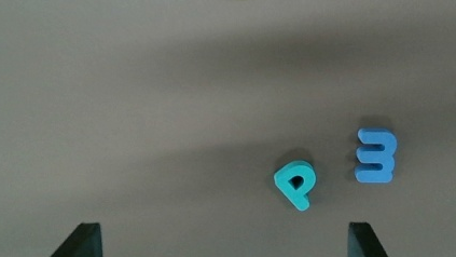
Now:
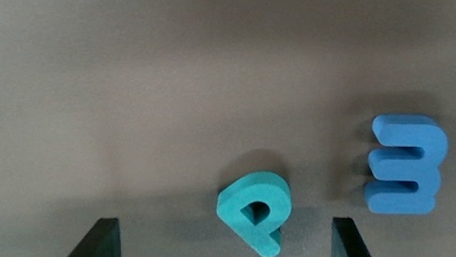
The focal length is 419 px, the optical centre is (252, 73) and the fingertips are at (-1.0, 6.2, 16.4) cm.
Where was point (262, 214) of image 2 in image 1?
[299, 183]
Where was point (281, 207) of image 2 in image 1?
[310, 179]
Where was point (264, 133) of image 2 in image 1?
[301, 138]
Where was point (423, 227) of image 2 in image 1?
[387, 190]
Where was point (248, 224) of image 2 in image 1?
[292, 189]
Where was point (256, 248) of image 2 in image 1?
[295, 205]
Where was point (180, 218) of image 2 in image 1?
[253, 187]
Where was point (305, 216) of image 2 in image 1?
[323, 185]
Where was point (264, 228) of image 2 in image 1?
[300, 192]
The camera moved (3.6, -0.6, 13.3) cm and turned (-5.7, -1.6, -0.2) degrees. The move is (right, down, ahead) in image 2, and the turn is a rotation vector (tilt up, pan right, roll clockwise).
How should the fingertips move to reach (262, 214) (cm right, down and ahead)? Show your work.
In image 1: (299, 183)
Lens distortion: small
Corrected for the turn = (299, 183) rotated by (5.7, 1.6, 0.2) degrees = (309, 140)
Disparity in y = 140 - 214 = -74 px
Pixels from centre = 140 - 73 = 67 px
Depth = (focal length * move down - pixels from centre * move ahead) / disparity = (419 * (-0.6) - 67 * 13.3) / (-74) = (-251.4 - 891.1) / (-74) = -1142.5 / (-74) = 15.4 cm
Right of the camera = (x - centre x) * depth / focal length = (262 - 252) * 15.4 / 419 = 0.4 cm
Down from the camera = (y - centre y) * depth / focal length = (214 - 73) * 15.4 / 419 = 5.2 cm
Offset = (right, down, depth) - fingertips = (0.4, 5.2, 15.4) - (-1.0, 6.2, 16.4) = (1.4, -1.0, -1.0) cm
Between the fingers? maybe
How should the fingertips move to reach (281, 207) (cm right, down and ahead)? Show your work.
In image 1: (310, 179)
Lens distortion: small
Corrected for the turn = (310, 179) rotated by (5.7, 1.6, 0.2) degrees = (320, 136)
Disparity in y = 136 - 207 = -71 px
Pixels from centre = 136 - 73 = 63 px
Depth = (focal length * move down - pixels from centre * move ahead) / disparity = (419 * (-0.6) - 63 * 13.3) / (-71) = (-251.4 - 837.9) / (-71) = -1089.3 / (-71) = 15.3 cm
Right of the camera = (x - centre x) * depth / focal length = (281 - 252) * 15.3 / 419 = 1.1 cm
Down from the camera = (y - centre y) * depth / focal length = (207 - 73) * 15.3 / 419 = 4.9 cm
Offset = (right, down, depth) - fingertips = (1.1, 4.9, 15.3) - (-1.0, 6.2, 16.4) = (2.1, -1.3, -1.1) cm
Between the fingers? maybe
